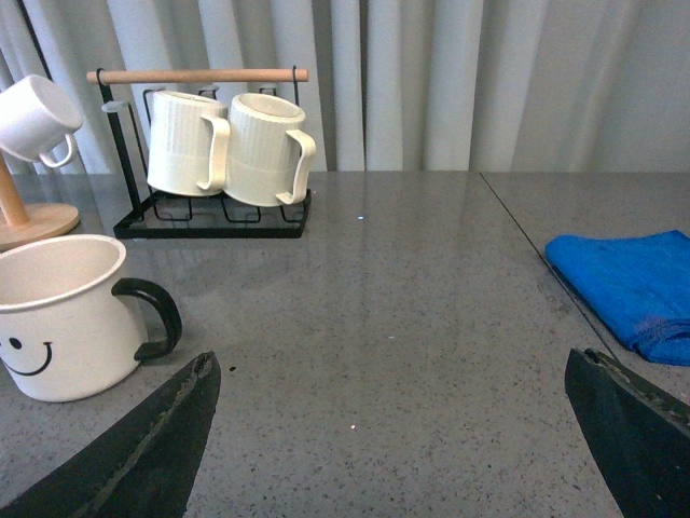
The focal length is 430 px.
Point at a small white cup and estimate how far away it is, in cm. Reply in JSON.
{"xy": [190, 130], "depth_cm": 43.4}
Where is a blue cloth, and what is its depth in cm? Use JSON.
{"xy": [633, 281], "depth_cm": 38.0}
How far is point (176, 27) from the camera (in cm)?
64.6
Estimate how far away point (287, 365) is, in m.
0.323
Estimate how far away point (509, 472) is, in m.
0.246
